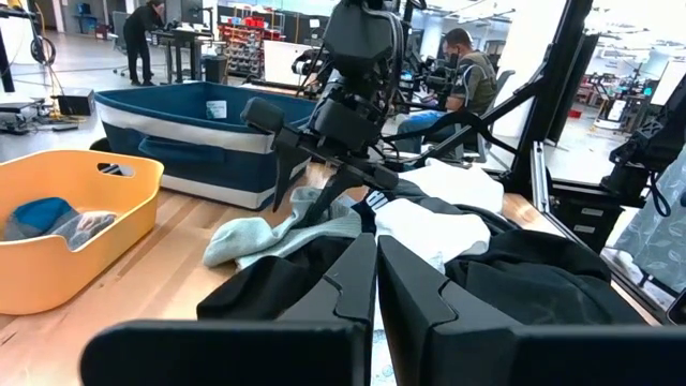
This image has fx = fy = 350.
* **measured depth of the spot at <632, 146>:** 76.0 centimeters.
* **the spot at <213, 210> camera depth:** 51.2 centimeters.
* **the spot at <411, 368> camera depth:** 7.3 centimeters.
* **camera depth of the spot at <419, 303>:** 6.5 centimeters.
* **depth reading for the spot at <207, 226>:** 46.9 centimeters.
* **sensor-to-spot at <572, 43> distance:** 65.2 centimeters.
